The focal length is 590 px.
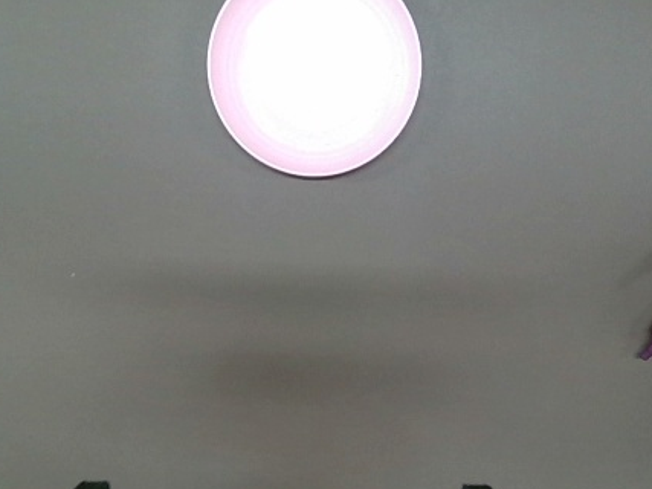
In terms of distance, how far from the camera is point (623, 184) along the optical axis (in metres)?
0.586

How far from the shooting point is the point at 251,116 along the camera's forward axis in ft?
1.868

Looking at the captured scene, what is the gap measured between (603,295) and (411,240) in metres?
0.207

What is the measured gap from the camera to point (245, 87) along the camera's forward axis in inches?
22.27

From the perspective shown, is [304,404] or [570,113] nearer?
[570,113]

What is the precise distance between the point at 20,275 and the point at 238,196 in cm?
24.4

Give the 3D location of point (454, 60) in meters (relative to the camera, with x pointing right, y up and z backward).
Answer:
(0.122, 0.174, -0.570)

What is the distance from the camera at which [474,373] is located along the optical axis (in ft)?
2.026

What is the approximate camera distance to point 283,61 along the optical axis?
1.848ft

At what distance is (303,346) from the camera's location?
2.021 ft

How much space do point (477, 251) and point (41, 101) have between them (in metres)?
0.454

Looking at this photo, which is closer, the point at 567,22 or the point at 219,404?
the point at 567,22

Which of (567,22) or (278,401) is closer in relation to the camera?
(567,22)

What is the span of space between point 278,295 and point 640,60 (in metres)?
0.418

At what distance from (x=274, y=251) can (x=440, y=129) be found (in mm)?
203

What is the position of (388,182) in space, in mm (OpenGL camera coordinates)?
(62, 60, -589)

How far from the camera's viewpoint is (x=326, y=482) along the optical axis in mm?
640

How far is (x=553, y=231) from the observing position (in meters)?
0.594

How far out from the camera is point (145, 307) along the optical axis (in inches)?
24.09

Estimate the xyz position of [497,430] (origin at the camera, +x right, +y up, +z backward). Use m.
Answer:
(0.184, -0.200, -0.627)

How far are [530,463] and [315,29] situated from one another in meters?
0.502
